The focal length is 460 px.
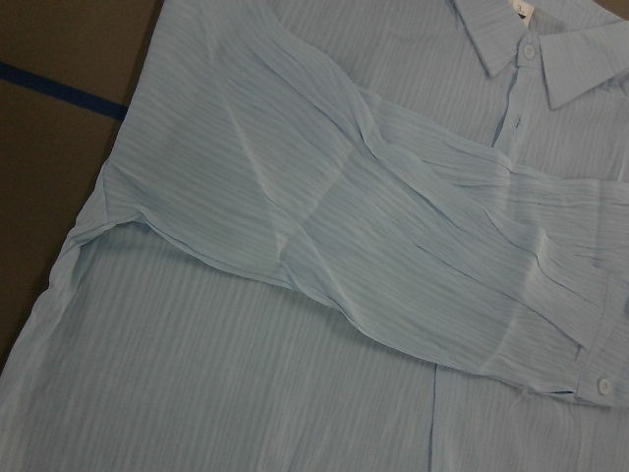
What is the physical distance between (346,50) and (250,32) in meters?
0.071

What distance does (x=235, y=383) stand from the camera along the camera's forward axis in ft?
0.943

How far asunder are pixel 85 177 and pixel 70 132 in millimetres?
29

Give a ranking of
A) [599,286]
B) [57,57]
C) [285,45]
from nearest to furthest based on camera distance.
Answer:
[57,57] → [285,45] → [599,286]

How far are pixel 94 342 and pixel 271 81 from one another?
202 millimetres

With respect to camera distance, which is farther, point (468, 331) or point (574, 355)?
point (574, 355)

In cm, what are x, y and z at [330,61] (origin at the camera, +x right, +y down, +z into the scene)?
(1.1, -12.8, 33.1)

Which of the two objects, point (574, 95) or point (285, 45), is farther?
point (574, 95)

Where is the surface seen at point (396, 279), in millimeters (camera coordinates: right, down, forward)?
(58, 29, 327)

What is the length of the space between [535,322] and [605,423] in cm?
10.9

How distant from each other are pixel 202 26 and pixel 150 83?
5.5cm

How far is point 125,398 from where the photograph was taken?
10.54 inches

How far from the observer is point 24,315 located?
25.9cm

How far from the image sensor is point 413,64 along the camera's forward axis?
353 mm

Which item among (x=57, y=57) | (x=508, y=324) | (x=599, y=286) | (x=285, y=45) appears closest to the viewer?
(x=57, y=57)

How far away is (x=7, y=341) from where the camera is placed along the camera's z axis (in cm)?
25.5

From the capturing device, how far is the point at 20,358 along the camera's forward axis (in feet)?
0.829

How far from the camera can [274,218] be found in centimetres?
30.2

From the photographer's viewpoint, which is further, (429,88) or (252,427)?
(429,88)

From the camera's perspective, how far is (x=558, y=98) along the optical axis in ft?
1.284

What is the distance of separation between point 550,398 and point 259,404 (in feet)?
0.756

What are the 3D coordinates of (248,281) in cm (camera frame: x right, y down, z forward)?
(-4.3, 2.8, 29.7)

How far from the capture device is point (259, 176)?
0.304 meters
